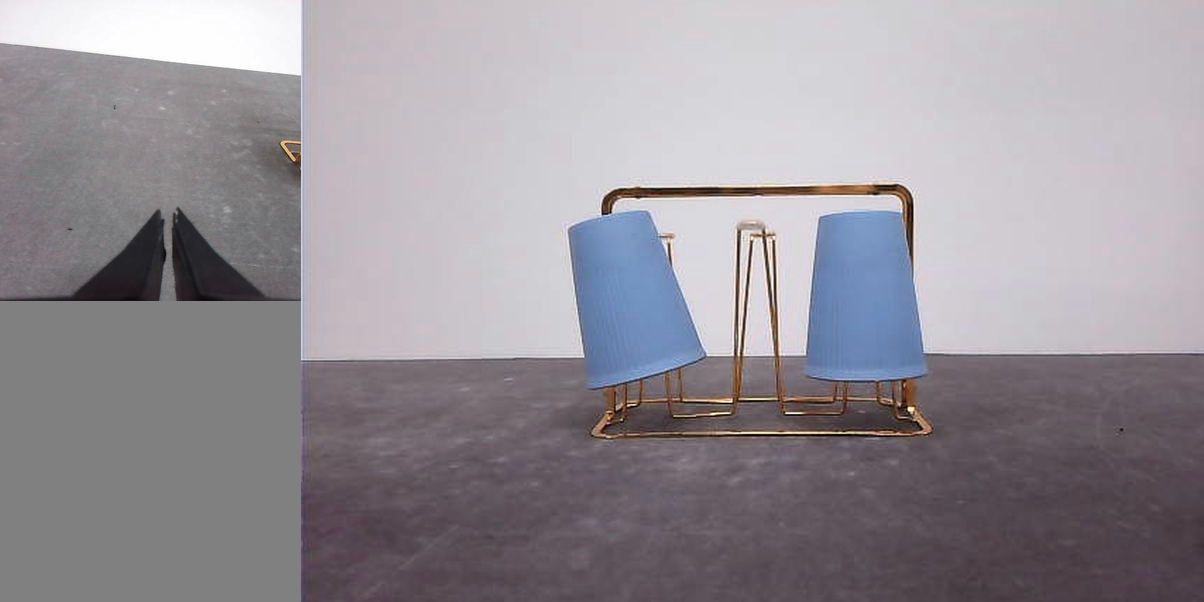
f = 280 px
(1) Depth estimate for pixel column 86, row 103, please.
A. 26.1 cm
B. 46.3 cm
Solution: B
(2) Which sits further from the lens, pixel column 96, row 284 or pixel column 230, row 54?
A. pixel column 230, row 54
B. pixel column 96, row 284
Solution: A
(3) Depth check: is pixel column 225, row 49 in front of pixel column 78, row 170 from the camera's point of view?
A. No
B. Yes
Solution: A
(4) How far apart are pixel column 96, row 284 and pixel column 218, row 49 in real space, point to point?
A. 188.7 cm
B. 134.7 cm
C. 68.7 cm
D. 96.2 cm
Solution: C
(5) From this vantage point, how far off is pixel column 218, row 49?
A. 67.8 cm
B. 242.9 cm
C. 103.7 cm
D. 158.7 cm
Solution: A
